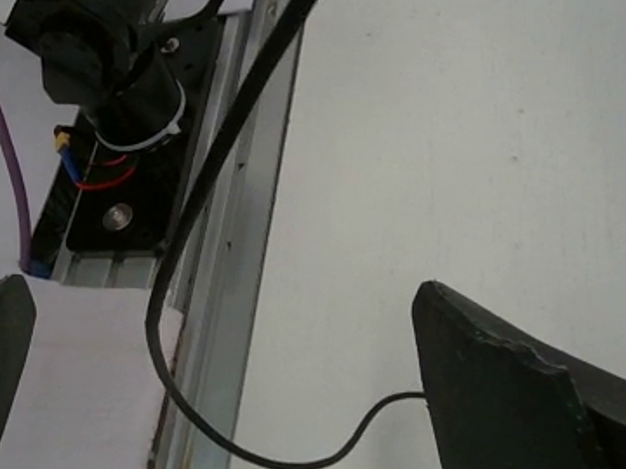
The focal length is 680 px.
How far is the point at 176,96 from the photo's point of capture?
0.43 metres

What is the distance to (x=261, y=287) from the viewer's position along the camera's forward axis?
0.37 metres

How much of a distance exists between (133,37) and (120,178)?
11.0cm

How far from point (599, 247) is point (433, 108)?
0.415ft

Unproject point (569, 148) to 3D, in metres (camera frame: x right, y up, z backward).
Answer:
(0.137, 0.046, -0.377)

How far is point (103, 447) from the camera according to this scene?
343mm

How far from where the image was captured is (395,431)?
31.7cm

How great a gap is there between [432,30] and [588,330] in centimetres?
22.2

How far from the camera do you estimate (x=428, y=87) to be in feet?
1.39

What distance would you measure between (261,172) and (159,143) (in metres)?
0.07

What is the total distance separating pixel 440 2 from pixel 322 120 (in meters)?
0.12

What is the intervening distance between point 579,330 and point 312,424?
0.429ft

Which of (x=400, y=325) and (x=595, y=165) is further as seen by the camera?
(x=595, y=165)

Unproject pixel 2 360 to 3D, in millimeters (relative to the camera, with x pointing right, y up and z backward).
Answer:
(-60, -24, -126)

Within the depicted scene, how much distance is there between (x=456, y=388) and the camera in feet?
0.41

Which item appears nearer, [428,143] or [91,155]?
[428,143]

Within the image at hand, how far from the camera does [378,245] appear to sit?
0.37m

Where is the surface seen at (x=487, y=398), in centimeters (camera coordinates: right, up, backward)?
(2.7, -2.5, -10.8)

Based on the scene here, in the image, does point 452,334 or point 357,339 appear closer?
point 452,334

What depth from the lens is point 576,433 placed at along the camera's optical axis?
8.0 centimetres

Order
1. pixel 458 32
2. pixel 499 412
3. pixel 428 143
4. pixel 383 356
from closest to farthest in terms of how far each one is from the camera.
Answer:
pixel 499 412 → pixel 383 356 → pixel 428 143 → pixel 458 32

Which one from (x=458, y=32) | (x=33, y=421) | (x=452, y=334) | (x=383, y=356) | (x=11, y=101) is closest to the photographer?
(x=452, y=334)

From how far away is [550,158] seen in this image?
37.6 cm
